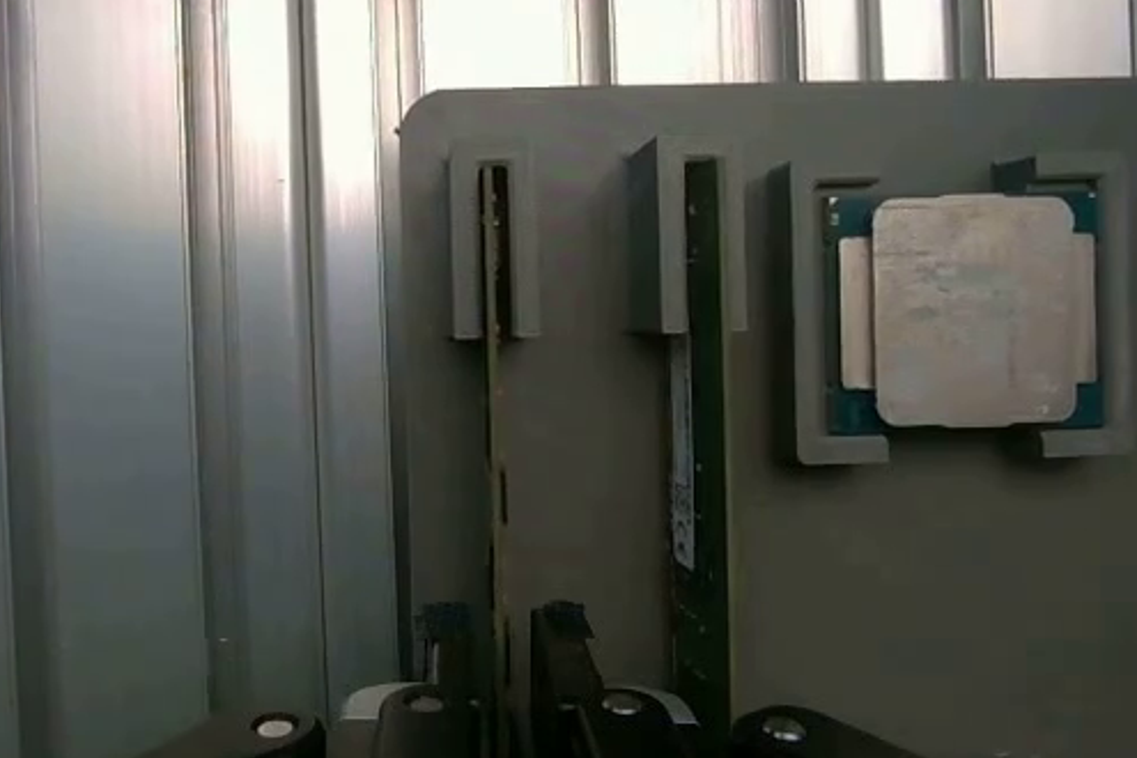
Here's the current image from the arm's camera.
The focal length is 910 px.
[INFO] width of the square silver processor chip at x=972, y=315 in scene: 0.040 metres
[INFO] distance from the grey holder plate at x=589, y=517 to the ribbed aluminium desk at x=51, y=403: 0.112 metres
